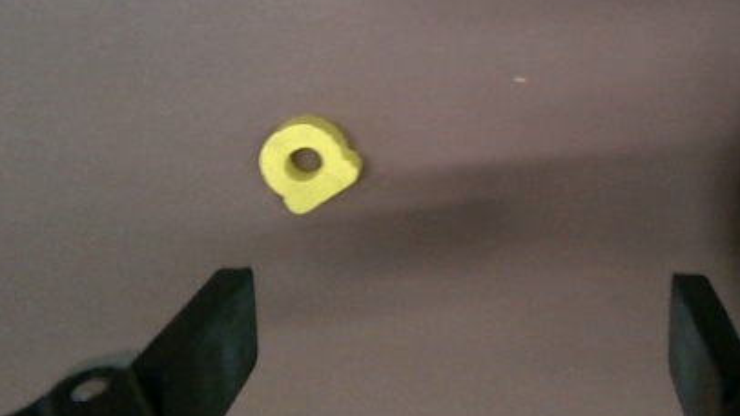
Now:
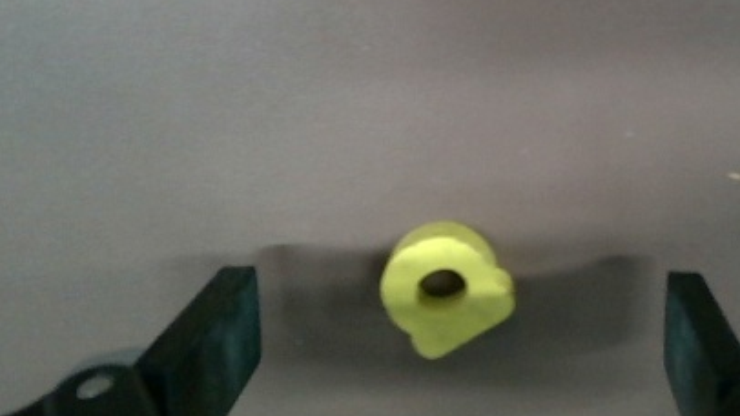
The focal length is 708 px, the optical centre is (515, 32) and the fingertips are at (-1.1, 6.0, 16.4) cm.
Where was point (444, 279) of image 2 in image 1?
[308, 156]
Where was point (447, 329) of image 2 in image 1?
[310, 192]
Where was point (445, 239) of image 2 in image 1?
[306, 126]
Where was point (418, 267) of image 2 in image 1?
[286, 145]
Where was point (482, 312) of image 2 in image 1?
[335, 180]
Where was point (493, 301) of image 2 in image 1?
[342, 172]
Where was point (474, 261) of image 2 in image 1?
[327, 142]
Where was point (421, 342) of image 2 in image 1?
[291, 201]
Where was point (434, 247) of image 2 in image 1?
[298, 131]
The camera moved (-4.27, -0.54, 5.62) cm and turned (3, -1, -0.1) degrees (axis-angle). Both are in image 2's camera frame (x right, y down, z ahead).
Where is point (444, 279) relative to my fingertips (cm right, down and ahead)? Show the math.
Same point in image 1: (308, 156)
Lens distortion: small
Without the rotation = (308, 156) rotated by (-3, 1, 0.1) degrees = (319, 194)
Shift in x = 319 − 444 = -125 px
Pixels from centre = 319 − 515 = -196 px
Depth = (focal length × move right − pixels from centre × move ahead) / shift = (708 × (-4.27) − (-196) × 5.62) / (-125) = (-3023.16 − (-1101.52)) / (-125) = -1921.64 / (-125) = 15.4 cm
Right of the camera = (x − centre x) × depth / focal length = (444 − 515) × 15.4 / 708 = -1.5 cm
Down from the camera = (y − centre y) × depth / focal length = (279 − 32) × 15.4 / 708 = 5.4 cm
Offset = (right, down, depth) − fingertips = (-1.5, 5.4, 15.4) − (-1.1, 6.0, 16.4) = (-0.4, -0.6, -1.0) cm
Between the fingers? yes
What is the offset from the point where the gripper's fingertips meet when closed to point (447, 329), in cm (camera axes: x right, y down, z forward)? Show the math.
Same point in image 1: (310, 192)
Lens distortion: small
Without the rotation = (310, 192) rotated by (-3, 1, 0.1) degrees = (320, 230)
Shift in x = 320 − 447 = -127 px
Pixels from centre = 320 − 515 = -195 px
Depth = (focal length × move right − pixels from centre × move ahead) / shift = (708 × (-4.27) − (-195) × 5.62) / (-127) = (-3023.16 − (-1095.9)) / (-127) = -1927.26 / (-127) = 15.2 cm
Right of the camera = (x − centre x) × depth / focal length = (447 − 515) × 15.2 / 708 = -1.5 cm
Down from the camera = (y − centre y) × depth / focal length = (329 − 32) × 15.2 / 708 = 6.4 cm
Offset = (right, down, depth) − fingertips = (-1.5, 6.4, 15.2) − (-1.1, 6.0, 16.4) = (-0.4, 0.4, -1.2) cm
Between the fingers? yes
